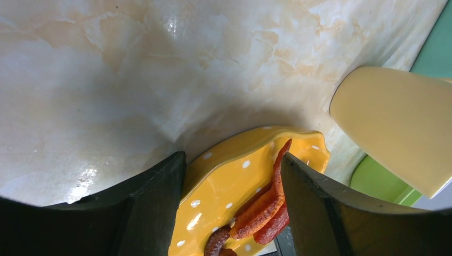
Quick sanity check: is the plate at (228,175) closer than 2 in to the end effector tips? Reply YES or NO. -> YES
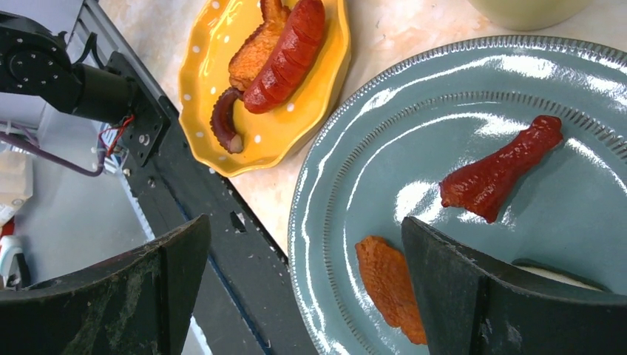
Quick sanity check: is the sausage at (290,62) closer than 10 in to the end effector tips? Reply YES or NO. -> YES
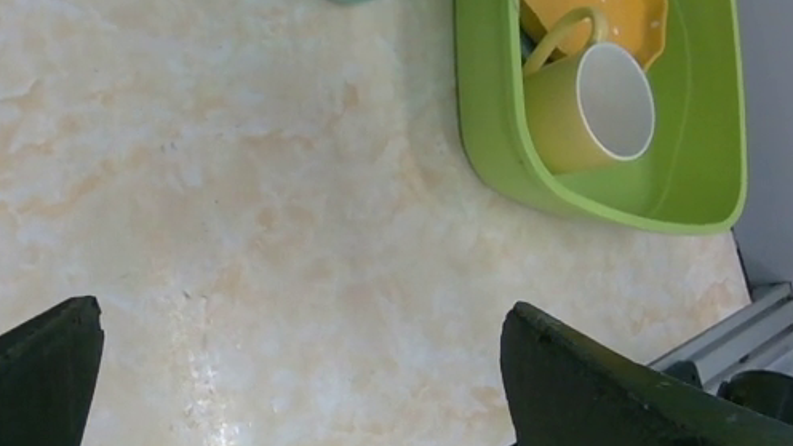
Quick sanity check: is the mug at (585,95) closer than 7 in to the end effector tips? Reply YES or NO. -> NO
